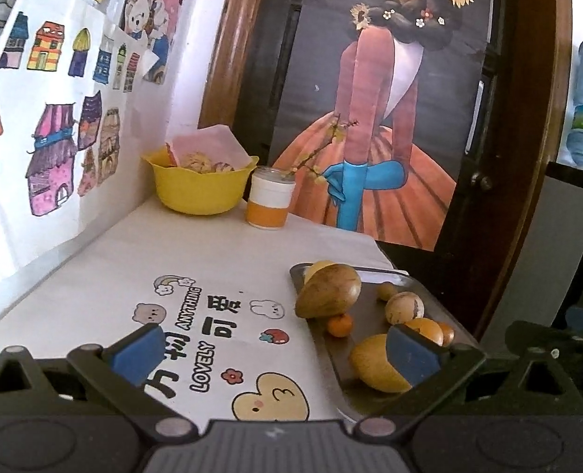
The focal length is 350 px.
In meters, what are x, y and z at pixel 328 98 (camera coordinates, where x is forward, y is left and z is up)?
(0.911, -0.104, 0.385)

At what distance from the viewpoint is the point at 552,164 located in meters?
0.732

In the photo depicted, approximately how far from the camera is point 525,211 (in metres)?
0.828

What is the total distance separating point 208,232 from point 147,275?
0.190m

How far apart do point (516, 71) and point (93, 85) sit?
3.848 ft

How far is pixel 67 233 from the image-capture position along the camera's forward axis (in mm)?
326

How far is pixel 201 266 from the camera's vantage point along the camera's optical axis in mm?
442

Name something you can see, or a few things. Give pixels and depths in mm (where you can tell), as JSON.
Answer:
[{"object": "tray", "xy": [394, 274]}, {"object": "big yellow fruit", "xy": [371, 362], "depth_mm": 271}]

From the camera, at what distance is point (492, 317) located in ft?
2.931

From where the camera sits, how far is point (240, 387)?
25.5 cm

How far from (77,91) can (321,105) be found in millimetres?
734

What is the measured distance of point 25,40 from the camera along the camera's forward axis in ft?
0.603

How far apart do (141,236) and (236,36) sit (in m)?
0.468

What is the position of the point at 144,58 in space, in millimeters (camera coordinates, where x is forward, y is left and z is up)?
(452, 222, 277)

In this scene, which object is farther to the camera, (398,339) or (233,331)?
(233,331)

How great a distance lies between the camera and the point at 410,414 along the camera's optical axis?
6.1 centimetres

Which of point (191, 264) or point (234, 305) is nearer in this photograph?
point (234, 305)
